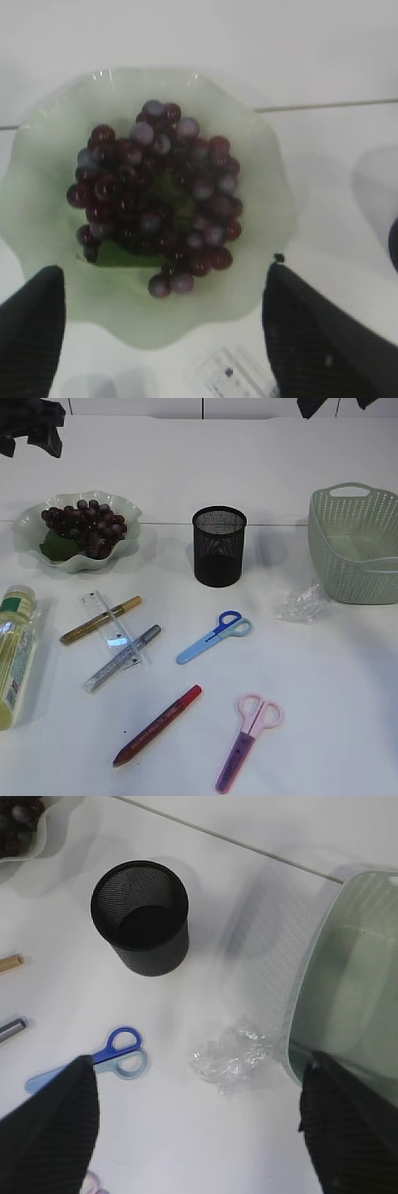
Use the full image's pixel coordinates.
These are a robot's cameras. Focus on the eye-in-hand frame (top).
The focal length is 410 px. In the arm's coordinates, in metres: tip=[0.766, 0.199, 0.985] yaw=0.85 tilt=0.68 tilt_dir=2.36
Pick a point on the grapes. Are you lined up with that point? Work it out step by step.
Grapes: at (157, 195)
Going straight down, the gripper lands at: (148, 306)
Gap right in the image ≈ 0.005 m
Gap up in the image ≈ 0.083 m
Image right, in the arm's axes = (cos(yaw), sin(yaw)) = (cos(0.85), sin(0.85)) = (0.660, 0.751)
Image up, in the arm's axes = (-sin(yaw), cos(yaw)) = (-0.751, 0.660)
Move = gap right · image right + gap up · image up = 0.005 · (0.660, 0.751) + 0.083 · (-0.751, 0.660) = (-0.059, 0.059) m
New position = tip + move = (0.766, 0.199) + (-0.059, 0.059) = (0.707, 0.258) m
Length of the move = √((-0.059)² + 0.059²) = 0.083 m
Lined up (within 0.02 m)? 0.083 ≥ 0.02, so no
